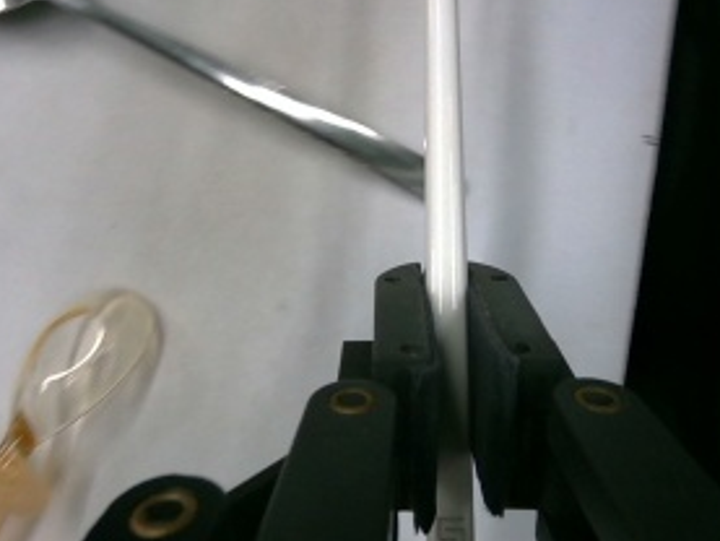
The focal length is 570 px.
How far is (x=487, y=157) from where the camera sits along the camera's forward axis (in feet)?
0.498

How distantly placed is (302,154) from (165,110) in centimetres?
4.6

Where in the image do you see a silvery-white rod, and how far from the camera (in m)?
(443, 154), 0.127 m

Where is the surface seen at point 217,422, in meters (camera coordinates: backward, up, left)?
(-0.149, -0.040, 0.037)

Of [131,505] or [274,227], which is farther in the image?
[274,227]

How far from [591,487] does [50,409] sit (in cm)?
14.7

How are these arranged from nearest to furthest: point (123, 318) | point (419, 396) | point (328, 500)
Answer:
point (328, 500), point (419, 396), point (123, 318)

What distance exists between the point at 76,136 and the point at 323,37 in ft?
0.262

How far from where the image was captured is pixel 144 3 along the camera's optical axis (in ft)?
0.593

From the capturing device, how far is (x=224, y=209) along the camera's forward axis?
0.162 m

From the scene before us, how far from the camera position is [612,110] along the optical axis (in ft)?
0.488

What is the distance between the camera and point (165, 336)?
0.513 feet

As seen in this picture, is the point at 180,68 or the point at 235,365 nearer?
the point at 235,365

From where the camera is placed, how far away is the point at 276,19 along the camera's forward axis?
0.563ft

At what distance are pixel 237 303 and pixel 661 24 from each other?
5.52 inches

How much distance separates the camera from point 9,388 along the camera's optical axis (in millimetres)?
161

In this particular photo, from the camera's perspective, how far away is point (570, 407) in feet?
0.221

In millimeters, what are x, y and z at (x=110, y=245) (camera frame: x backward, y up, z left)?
(-165, 7, 71)
